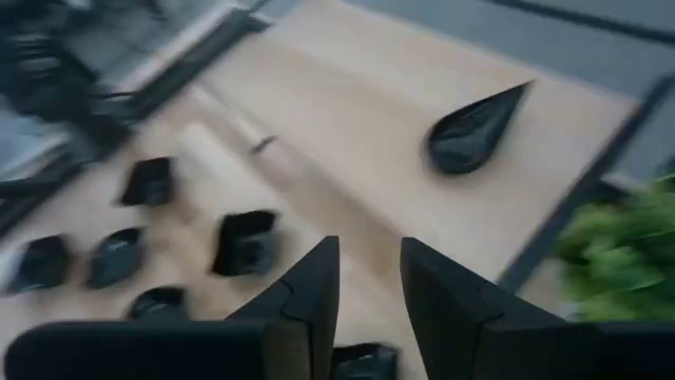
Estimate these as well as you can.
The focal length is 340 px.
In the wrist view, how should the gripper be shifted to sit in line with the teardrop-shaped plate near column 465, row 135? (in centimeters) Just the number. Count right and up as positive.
(8.7, 0.4)
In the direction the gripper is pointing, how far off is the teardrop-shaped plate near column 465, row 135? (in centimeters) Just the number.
16.5
